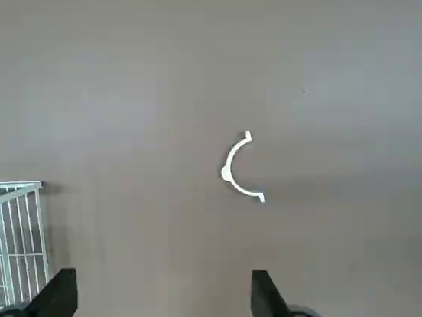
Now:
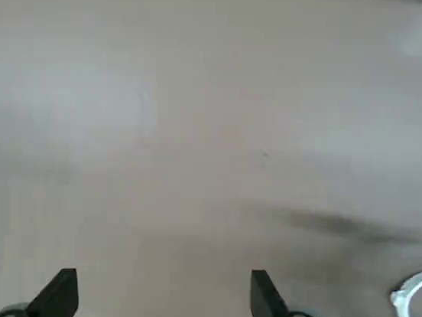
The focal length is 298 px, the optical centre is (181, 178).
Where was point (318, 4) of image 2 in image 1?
out of view
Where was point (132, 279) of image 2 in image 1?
[216, 228]
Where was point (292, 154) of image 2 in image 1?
[322, 86]
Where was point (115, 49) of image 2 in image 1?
[158, 40]
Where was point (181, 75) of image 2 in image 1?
[217, 47]
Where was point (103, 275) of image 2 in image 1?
[191, 232]
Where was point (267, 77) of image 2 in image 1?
[287, 30]
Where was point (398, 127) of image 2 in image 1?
[402, 41]
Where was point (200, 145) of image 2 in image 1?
[246, 100]
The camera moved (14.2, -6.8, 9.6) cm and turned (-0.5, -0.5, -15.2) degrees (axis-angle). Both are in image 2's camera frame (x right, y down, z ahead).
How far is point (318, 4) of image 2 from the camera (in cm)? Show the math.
In image 1: out of view, so can't triangulate
Estimated depth ~ 45.7 cm
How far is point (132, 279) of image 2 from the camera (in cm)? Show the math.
In image 1: (216, 228)
Lens distortion: small
Without the rotation = (216, 228) rotated by (0.5, 0.5, 15.2) degrees = (205, 233)
Shift in x = 205 - 132 = 73 px
Pixels from centre = 205 - 181 = 24 px
Depth = (focal length * move right - pixels from centre * move ahead) / shift = (298 * 14.2 - 24 * 9.6) / 73 = (4231.6 - 230.4) / 73 = 4001.2 / 73 = 54.8 cm
